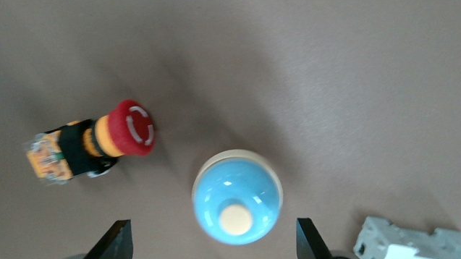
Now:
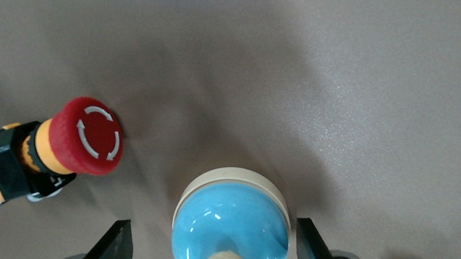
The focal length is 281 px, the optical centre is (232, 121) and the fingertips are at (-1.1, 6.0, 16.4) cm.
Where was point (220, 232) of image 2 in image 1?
[230, 193]
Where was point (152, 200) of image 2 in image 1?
[175, 176]
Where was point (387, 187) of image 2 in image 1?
[352, 160]
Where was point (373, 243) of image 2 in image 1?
[343, 204]
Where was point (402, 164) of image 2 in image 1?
[362, 142]
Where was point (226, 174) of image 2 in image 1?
[231, 154]
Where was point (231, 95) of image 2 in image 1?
[224, 95]
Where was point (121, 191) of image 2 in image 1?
[152, 170]
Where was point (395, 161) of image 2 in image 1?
[357, 140]
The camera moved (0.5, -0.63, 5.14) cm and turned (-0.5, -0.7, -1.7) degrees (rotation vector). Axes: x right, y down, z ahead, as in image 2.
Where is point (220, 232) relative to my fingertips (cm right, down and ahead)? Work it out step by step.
Match in image 1: (230, 193)
Lens distortion: small
With the camera's turn undone = (230, 193) rotated by (0.5, 0.7, 1.7) degrees = (231, 190)
Disparity in y = 190 - 232 = -42 px
Pixels from centre = 190 - 121 = 69 px
Depth = (focal length * move down - pixels from centre * move ahead) / disparity = (281 * (-0.63) - 69 * 5.14) / (-42) = (-177.03 - 354.66) / (-42) = -531.69 / (-42) = 12.7 cm
Right of the camera = (x - centre x) * depth / focal length = (220 - 232) * 12.7 / 281 = -0.5 cm
Down from the camera = (y - centre y) * depth / focal length = (232 - 121) * 12.7 / 281 = 5.0 cm
From the fingertips = (right, down, depth) - fingertips = (-0.5, 5.0, 12.7) - (-1.1, 6.0, 16.4) = (0.6, -1.0, -3.7) cm
Is that point where the fingertips would close? maybe
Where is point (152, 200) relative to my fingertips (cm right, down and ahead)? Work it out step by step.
Match in image 1: (175, 176)
Lens distortion: small
With the camera's turn undone = (175, 176) rotated by (0.5, 0.7, 1.7) degrees = (177, 172)
Disparity in y = 172 - 200 = -28 px
Pixels from centre = 172 - 121 = 51 px
Depth = (focal length * move down - pixels from centre * move ahead) / disparity = (281 * (-0.63) - 51 * 5.14) / (-28) = (-177.03 - 262.14) / (-28) = -439.17 / (-28) = 15.7 cm
Right of the camera = (x - centre x) * depth / focal length = (152 - 232) * 15.7 / 281 = -4.5 cm
Down from the camera = (y - centre y) * depth / focal length = (200 - 121) * 15.7 / 281 = 4.4 cm
From the fingertips = (right, down, depth) - fingertips = (-4.5, 4.4, 15.7) - (-1.1, 6.0, 16.4) = (-3.4, -1.6, -0.7) cm
Is that point where the fingertips would close? maybe
